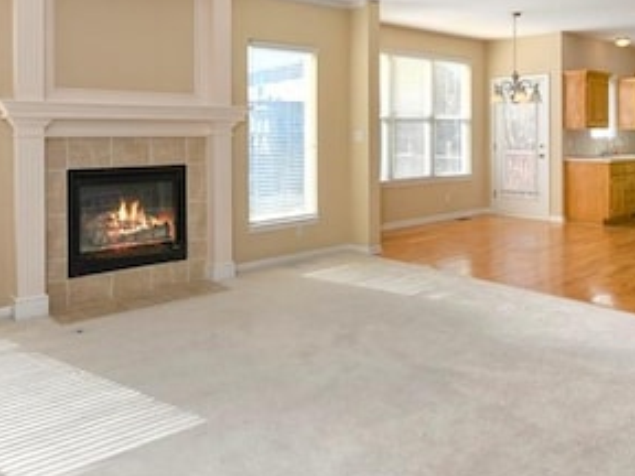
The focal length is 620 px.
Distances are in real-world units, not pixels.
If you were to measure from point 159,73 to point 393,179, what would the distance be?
404 centimetres

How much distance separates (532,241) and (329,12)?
363 centimetres

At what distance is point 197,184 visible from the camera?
18.2ft

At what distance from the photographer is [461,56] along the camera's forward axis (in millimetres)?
9121

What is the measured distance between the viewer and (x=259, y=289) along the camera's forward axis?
17.6ft

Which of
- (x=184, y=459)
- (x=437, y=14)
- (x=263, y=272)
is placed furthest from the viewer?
(x=437, y=14)

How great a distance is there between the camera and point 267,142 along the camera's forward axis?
243 inches

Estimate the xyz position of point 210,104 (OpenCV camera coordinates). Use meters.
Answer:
(-0.96, -1.21, 5.41)

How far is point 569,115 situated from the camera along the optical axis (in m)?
8.99

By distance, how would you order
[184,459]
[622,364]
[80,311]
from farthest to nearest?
[80,311] > [622,364] > [184,459]

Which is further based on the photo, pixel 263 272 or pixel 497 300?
pixel 263 272

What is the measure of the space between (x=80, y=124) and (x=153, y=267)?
1.37 meters

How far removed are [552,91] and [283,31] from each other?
15.5 ft

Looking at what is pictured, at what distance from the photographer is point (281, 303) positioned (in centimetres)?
497

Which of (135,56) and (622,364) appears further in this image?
(135,56)

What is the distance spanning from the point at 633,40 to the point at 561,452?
8.98 metres

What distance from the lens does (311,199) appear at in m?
6.65

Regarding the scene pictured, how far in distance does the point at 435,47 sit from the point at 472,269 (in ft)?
13.2

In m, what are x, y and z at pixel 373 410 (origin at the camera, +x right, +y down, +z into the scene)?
(0.26, 0.79, 3.10)

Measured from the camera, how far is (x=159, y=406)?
314 cm

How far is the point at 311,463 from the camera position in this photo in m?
2.62

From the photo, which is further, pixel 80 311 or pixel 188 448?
pixel 80 311

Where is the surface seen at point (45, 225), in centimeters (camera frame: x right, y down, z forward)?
(-204, -11, 462)
